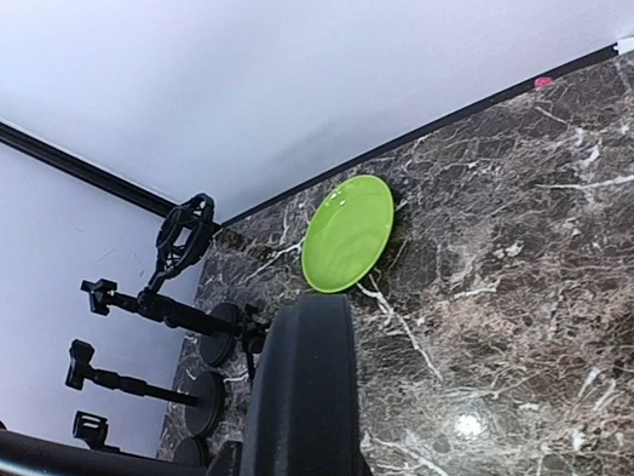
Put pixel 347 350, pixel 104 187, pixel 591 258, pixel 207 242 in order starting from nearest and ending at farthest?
pixel 347 350, pixel 591 258, pixel 207 242, pixel 104 187

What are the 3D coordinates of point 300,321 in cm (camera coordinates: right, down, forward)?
(-0.3, 1.6, 8.0)

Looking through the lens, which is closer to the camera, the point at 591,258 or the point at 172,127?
the point at 591,258

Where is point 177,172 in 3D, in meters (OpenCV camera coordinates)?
(-0.257, -0.122, 0.732)

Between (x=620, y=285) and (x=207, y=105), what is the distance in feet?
1.730

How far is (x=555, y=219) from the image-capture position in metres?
0.305

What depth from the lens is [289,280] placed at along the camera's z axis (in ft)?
1.880

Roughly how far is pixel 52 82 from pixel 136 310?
0.385 meters

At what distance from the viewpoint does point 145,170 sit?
741 millimetres

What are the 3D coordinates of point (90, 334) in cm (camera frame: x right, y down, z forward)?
(-43.6, 18.7, 70.3)

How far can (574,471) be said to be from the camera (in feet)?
0.698

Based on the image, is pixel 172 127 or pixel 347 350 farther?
pixel 172 127

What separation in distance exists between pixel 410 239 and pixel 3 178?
75.3 centimetres

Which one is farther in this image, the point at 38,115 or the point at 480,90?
the point at 38,115

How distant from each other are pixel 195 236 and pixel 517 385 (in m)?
0.316

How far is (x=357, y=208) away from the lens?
50.3cm

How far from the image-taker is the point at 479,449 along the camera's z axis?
0.275 m

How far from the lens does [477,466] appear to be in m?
0.269

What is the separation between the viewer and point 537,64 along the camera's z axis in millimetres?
377

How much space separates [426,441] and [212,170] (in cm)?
55.8

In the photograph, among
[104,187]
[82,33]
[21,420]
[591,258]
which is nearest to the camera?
[591,258]

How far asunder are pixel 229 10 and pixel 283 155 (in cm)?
26.7

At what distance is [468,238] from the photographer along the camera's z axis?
0.370 metres
